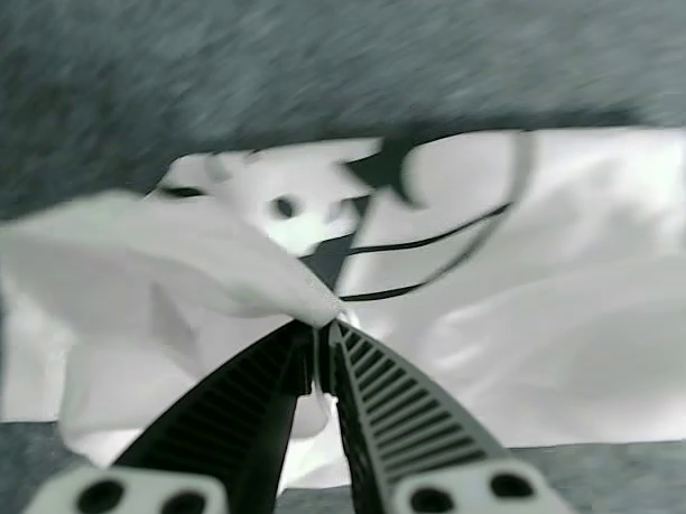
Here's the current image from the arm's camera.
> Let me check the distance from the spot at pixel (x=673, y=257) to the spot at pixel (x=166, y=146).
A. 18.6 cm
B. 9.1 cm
A
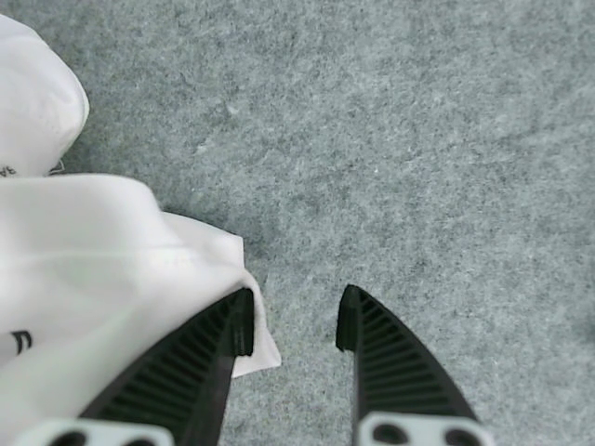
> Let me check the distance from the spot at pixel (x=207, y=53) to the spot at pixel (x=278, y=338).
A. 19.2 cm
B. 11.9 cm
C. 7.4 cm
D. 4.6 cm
B
